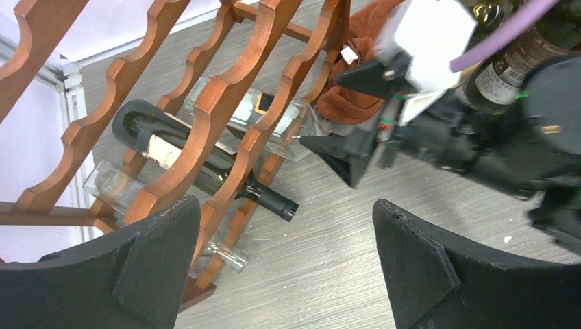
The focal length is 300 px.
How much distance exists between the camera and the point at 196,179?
1.376 ft

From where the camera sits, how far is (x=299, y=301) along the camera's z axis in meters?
0.423

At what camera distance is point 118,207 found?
0.423m

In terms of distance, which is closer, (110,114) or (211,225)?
(211,225)

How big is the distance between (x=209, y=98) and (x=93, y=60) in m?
0.503

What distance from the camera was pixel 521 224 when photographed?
0.403 m

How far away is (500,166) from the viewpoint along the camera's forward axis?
216mm

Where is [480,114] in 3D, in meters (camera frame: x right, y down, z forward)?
(0.146, -0.039, 0.225)

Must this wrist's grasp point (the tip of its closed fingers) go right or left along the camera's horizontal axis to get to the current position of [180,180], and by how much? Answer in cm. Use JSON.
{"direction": "left", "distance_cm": 8.2}

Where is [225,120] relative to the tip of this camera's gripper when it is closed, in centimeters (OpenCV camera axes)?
(-5.1, -5.6, 9.4)

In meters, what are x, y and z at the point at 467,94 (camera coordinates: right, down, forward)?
(0.270, -0.109, 0.447)

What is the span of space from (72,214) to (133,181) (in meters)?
0.088

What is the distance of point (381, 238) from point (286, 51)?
1.461 feet

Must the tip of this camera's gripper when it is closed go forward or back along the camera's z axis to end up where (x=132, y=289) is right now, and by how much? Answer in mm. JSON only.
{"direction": "back", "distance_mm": 63}

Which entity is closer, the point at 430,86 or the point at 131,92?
the point at 430,86

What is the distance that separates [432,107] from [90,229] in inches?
22.08

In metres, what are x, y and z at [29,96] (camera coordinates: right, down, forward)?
(-0.477, -0.127, 0.536)

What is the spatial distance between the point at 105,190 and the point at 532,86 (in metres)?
0.489

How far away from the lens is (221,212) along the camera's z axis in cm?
33.3

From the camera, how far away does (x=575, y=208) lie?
19.6 cm

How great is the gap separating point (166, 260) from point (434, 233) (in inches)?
3.67

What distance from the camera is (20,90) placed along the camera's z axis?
0.285m

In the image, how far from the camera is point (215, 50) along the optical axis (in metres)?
0.521

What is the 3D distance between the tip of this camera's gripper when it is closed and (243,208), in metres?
0.286

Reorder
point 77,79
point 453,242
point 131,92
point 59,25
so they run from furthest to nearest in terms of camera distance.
1. point 77,79
2. point 131,92
3. point 59,25
4. point 453,242

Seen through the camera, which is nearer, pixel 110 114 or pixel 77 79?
pixel 110 114

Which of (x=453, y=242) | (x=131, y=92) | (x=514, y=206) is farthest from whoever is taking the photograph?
(x=131, y=92)
